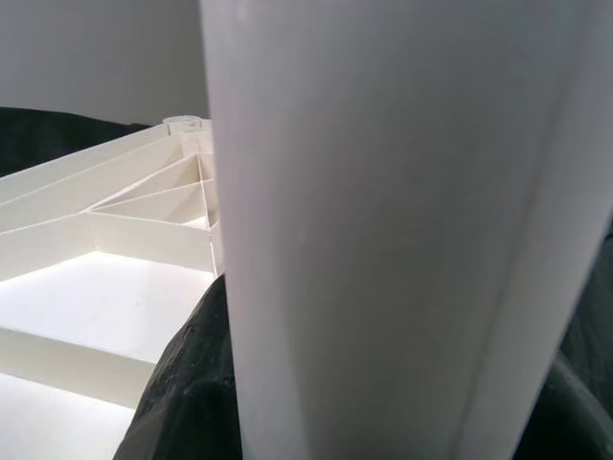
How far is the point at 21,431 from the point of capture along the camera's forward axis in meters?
0.17

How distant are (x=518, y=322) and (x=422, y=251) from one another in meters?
0.02

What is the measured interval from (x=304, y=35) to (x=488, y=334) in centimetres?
4.7

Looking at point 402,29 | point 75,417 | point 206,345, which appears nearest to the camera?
point 402,29

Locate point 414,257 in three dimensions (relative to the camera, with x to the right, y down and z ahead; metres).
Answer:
(0.014, 0.004, 0.049)

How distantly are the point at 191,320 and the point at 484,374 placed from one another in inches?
1.98

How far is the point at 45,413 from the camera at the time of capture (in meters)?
0.18

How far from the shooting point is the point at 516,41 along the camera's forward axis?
0.134 ft

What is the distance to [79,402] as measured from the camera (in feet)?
0.62

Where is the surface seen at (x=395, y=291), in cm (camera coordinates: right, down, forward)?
(1.2, 0.9, 5.1)

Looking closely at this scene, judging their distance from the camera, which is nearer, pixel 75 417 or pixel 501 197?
pixel 501 197

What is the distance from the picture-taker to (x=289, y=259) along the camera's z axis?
5.2 centimetres

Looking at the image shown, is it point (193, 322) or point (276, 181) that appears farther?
point (193, 322)

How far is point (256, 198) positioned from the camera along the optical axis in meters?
0.05

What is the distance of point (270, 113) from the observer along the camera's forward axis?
1.83 inches

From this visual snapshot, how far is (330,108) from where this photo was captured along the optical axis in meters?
0.04

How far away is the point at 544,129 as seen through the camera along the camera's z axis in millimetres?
45

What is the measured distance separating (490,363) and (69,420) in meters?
0.20

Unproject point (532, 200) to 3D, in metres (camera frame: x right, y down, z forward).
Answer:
(0.028, -0.003, 0.049)

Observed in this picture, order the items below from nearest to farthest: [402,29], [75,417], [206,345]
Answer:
[402,29] < [206,345] < [75,417]

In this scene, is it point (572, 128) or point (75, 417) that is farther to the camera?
point (75, 417)

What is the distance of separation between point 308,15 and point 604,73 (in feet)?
0.11
